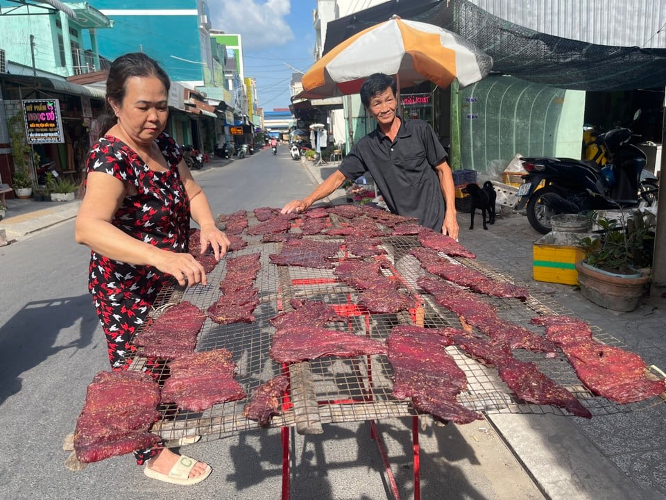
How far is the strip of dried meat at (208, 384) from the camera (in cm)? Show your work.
Edges: (161, 393), (245, 393)
Physical size ≈ 30.3 cm
Size in pixels = 245 - 161 = 84 px
Focal length ≈ 460 px
Depth = focal length * physical size / size in pixels = 460 * 30.3 / 84 = 165.9 cm
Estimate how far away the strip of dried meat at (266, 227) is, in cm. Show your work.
Edges: (246, 232), (290, 221)
Physical size ≈ 37.9 cm
Size in pixels = sqrt((290 - 246)^2 + (232 - 221)^2) = 45 px
Depth = focal length * physical size / size in pixels = 460 * 37.9 / 45 = 387.4 cm
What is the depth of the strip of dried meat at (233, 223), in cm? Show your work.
Edges: (217, 221), (248, 221)
Physical size ≈ 28.7 cm
Size in pixels = 248 - 217 = 31 px
Depth = focal length * physical size / size in pixels = 460 * 28.7 / 31 = 425.9 cm
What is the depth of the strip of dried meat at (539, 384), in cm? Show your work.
Edges: (508, 358), (583, 417)
Physical size ≈ 31.8 cm
Size in pixels = sqrt((583 - 508)^2 + (417 - 358)^2) = 95 px
Depth = focal length * physical size / size in pixels = 460 * 31.8 / 95 = 154.0 cm
